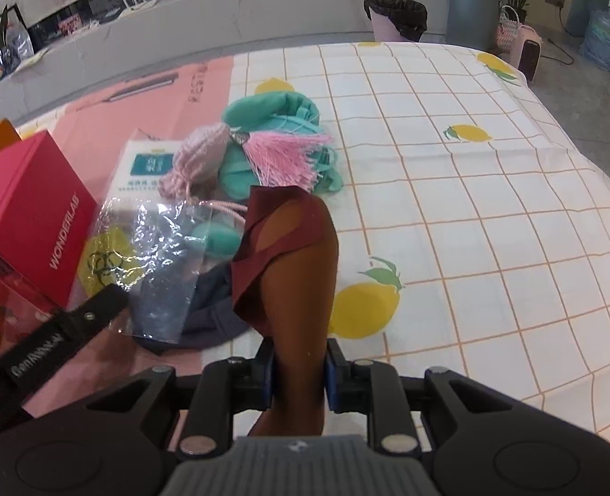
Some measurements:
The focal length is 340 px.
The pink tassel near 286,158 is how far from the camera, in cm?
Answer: 25.7cm
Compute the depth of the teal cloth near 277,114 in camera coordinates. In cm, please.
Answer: 30.2cm
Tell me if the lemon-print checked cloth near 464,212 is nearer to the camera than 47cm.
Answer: yes
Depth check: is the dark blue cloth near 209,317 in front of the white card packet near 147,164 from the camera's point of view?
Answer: yes
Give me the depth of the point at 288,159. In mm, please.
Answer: 256mm
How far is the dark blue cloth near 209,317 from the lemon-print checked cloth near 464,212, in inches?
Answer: 8.4in
